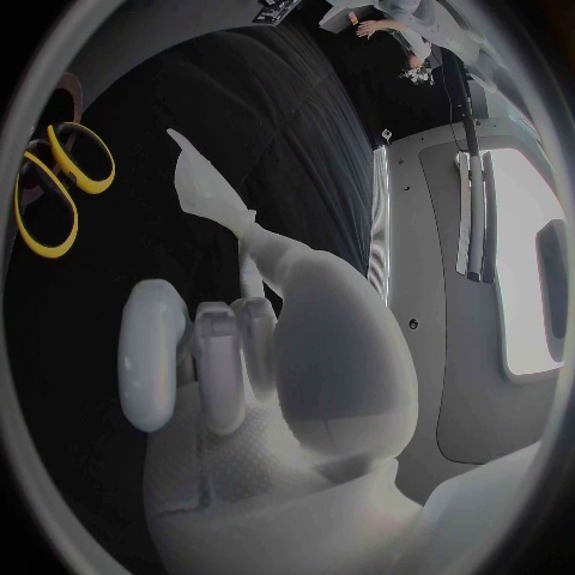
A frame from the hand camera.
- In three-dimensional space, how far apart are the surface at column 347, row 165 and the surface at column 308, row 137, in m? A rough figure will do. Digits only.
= 0.64
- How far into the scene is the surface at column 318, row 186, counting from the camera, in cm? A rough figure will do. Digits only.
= 98
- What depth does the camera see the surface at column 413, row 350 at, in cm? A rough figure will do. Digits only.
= 101
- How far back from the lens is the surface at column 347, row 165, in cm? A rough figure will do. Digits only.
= 134
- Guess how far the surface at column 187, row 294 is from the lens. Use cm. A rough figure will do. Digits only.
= 46
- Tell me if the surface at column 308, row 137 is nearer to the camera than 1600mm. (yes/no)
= yes
